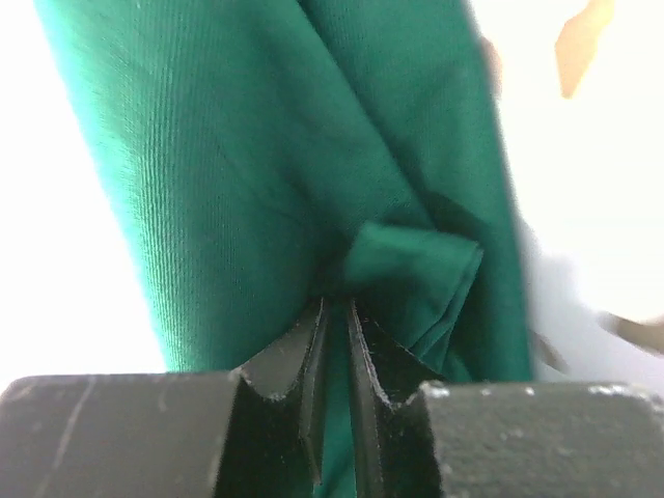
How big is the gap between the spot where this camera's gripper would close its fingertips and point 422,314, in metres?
0.04

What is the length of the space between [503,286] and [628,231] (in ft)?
0.13

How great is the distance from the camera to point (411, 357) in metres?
0.09

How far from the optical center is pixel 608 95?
0.203ft

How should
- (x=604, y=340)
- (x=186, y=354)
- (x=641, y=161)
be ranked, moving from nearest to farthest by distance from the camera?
(x=641, y=161) < (x=604, y=340) < (x=186, y=354)

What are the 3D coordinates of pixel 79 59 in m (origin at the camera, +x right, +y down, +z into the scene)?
(-0.057, -0.043, 0.088)

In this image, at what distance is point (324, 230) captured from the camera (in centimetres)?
11.8

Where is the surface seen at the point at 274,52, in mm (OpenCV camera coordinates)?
(-16, -48, 96)

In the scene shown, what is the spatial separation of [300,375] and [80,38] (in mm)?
84

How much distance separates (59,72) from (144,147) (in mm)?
24

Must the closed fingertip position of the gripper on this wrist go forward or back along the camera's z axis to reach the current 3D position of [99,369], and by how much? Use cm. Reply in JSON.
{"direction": "forward", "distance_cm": 6.4}

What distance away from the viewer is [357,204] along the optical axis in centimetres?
11.1

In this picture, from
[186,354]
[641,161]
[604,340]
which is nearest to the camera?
[641,161]

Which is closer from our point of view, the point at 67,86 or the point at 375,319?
the point at 67,86

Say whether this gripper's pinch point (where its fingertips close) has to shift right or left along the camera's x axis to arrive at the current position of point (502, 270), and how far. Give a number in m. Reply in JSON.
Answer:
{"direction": "right", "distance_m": 0.043}

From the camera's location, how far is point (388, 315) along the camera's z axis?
0.403 ft

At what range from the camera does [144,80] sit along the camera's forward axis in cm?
8.8

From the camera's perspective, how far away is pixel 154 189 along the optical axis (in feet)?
0.31

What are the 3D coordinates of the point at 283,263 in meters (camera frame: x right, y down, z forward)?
(-0.016, 0.002, 0.117)

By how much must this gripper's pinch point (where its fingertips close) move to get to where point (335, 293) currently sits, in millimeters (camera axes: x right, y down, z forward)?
(0, -6, -23)

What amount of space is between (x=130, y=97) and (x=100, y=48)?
11mm

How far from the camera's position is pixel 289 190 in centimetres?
11.2

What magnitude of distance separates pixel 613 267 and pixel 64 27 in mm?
120

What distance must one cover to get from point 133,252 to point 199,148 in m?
0.03

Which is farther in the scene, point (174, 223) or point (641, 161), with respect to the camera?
point (174, 223)

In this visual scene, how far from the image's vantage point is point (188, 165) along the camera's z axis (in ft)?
0.31

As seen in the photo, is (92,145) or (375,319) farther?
(375,319)
